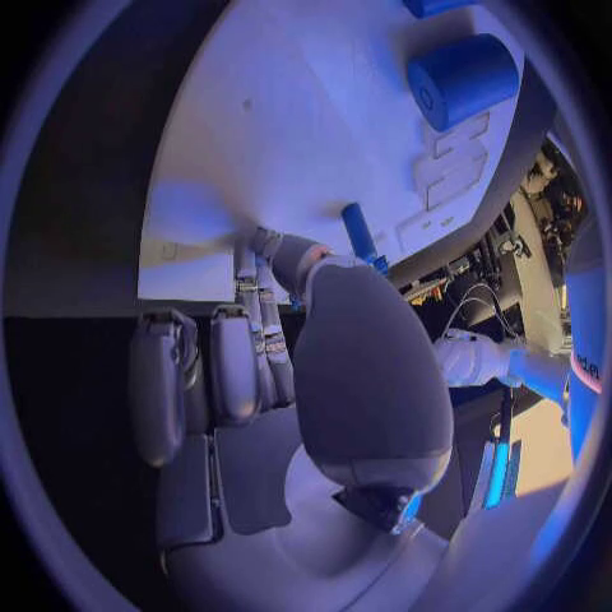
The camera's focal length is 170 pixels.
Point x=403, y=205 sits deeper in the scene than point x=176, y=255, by 0.03 metres.
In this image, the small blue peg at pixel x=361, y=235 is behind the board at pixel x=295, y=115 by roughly 0.05 metres.
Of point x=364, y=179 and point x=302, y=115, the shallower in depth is point x=302, y=115.
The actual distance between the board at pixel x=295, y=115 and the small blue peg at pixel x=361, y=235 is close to 0.08 metres.
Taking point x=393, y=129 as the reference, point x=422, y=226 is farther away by 0.11 metres.
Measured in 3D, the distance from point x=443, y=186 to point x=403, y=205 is 0.05 metres.
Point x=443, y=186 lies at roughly 0.10 metres from the camera.
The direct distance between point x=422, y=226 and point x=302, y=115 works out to 0.21 metres.
